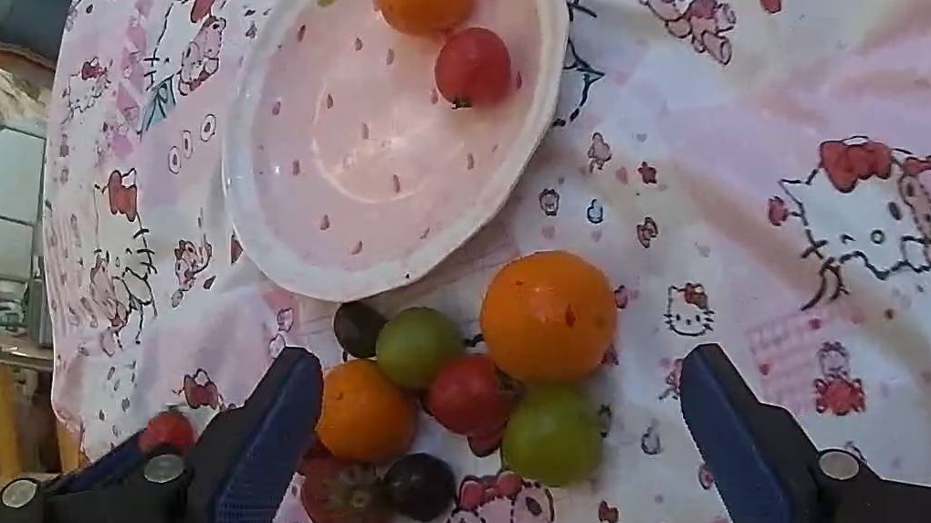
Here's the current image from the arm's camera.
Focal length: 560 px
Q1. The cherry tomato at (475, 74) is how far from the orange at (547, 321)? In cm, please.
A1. About 10.7cm.

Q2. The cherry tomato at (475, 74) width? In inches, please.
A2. About 1.2in.

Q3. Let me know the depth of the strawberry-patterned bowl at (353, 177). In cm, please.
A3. About 26.8cm.

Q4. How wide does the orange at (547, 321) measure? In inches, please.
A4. About 1.7in.

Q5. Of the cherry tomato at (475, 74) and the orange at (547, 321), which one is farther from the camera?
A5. The cherry tomato.

